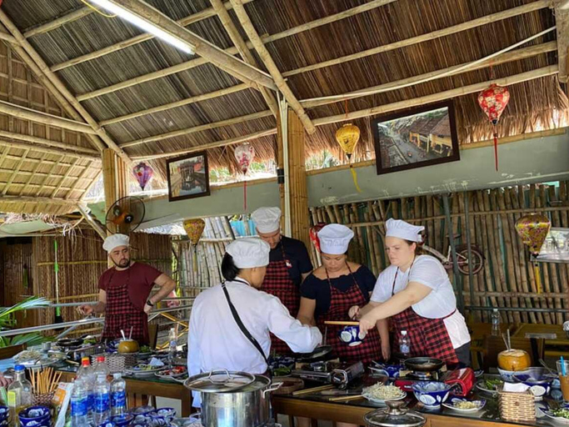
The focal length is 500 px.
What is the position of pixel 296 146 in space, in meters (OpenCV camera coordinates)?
(0.13, -0.76, 5.61)

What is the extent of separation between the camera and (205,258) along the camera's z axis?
9.82 m

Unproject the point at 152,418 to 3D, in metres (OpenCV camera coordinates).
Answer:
(-0.54, 0.84, 2.05)

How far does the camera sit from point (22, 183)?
7.44 meters

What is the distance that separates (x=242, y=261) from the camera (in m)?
2.43

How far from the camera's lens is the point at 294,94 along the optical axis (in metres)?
5.69

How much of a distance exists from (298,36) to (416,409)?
13.4 feet

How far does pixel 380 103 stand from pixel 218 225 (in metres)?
4.75

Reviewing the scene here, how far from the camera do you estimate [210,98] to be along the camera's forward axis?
618 centimetres

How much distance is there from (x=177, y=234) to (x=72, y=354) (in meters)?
7.26

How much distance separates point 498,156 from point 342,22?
2019 millimetres

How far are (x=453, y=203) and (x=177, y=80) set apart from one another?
12.6 ft

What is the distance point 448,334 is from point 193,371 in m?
1.44

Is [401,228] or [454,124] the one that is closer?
[401,228]

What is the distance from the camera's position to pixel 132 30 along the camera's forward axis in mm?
5713

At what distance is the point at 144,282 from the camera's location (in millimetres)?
4178

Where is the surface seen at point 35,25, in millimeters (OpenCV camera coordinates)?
(-3038, -2293, 6143)

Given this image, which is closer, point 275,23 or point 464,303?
point 275,23

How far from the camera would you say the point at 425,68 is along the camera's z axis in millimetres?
5096

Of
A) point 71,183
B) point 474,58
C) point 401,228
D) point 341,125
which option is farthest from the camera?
point 71,183

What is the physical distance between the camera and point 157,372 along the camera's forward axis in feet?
9.96

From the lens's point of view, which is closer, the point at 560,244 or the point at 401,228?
the point at 401,228

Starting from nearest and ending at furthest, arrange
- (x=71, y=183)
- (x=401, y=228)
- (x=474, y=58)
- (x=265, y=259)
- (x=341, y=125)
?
(x=265, y=259)
(x=401, y=228)
(x=474, y=58)
(x=341, y=125)
(x=71, y=183)
